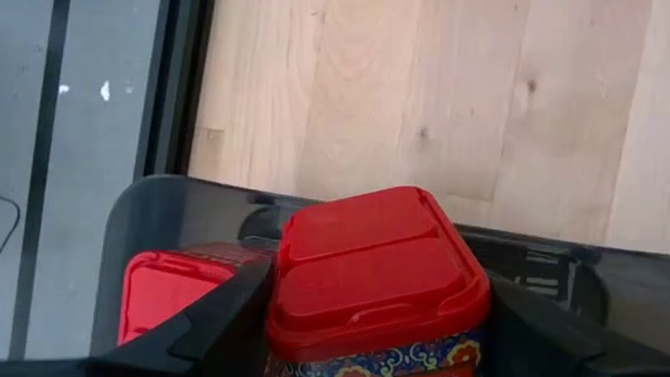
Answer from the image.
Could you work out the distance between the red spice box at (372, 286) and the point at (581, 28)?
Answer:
approx. 6.3 inches
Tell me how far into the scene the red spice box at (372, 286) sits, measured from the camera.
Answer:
approx. 3.2 inches
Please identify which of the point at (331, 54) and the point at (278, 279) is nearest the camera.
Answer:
the point at (278, 279)
